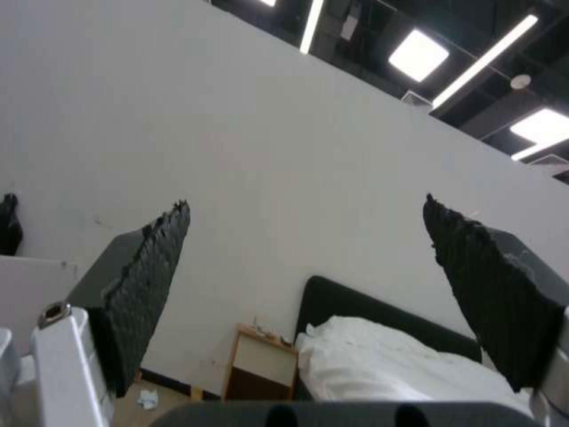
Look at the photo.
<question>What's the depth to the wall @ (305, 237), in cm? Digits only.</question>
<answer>208</answer>
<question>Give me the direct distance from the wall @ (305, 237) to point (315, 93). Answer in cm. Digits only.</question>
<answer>83</answer>
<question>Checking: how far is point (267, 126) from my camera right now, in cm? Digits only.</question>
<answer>211</answer>
